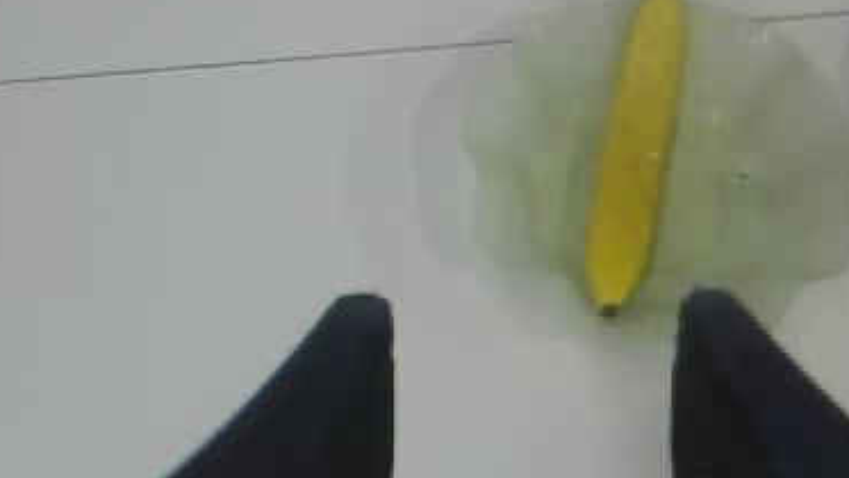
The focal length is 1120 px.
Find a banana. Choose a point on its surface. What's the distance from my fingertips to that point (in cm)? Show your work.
Where the fingertips would meet: pixel (534, 373), depth: about 12.0 cm
Banana: pixel (652, 64), depth: about 63.2 cm
Ahead = object depth - fingertip depth = 63.2 - 12.0 = 51.2 cm
Right of the fingertips: about 7.6 cm
Down from the fingertips: about -3.9 cm
Total distance = sqrt(ahead^2 + right^2 + down^2) = sqrt(51.2^2 + 7.6^2 + (-3.9)^2) = 51.9 cm
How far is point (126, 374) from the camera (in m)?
0.575
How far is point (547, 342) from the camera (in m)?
0.596
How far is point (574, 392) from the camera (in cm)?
58.3
